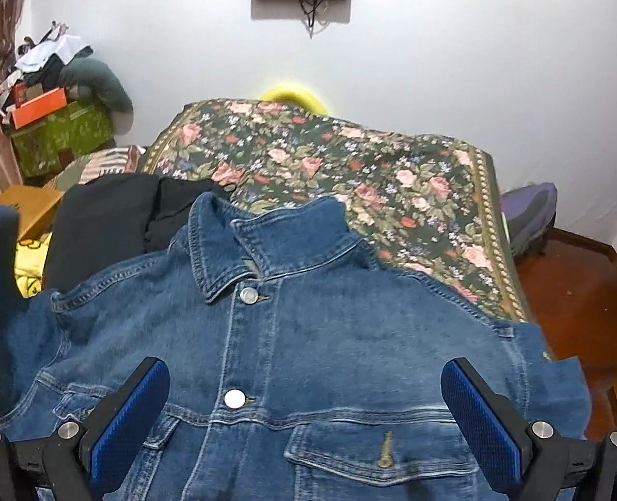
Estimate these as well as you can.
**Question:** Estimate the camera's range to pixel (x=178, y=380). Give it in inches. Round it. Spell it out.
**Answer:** Ten inches.

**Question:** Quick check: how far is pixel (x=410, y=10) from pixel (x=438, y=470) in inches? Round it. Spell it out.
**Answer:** Fifty-six inches.

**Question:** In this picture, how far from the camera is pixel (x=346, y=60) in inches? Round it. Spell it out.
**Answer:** Forty-six inches.

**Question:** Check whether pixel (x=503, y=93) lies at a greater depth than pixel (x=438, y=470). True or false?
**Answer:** True.

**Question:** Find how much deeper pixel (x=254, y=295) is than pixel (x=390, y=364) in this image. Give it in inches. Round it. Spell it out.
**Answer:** Two inches.

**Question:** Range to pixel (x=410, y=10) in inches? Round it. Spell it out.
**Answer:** Thirty-eight inches.

